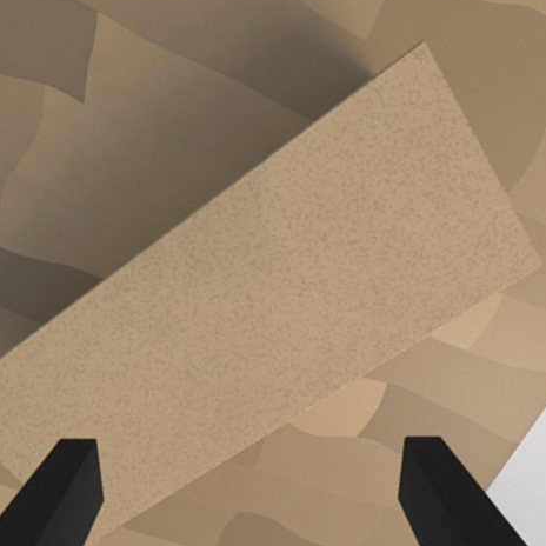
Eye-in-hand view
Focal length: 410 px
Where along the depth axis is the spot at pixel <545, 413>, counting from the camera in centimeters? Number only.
24.7
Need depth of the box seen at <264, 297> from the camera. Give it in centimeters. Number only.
16.3
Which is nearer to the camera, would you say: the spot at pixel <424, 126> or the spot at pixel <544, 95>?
spot at pixel <424, 126>
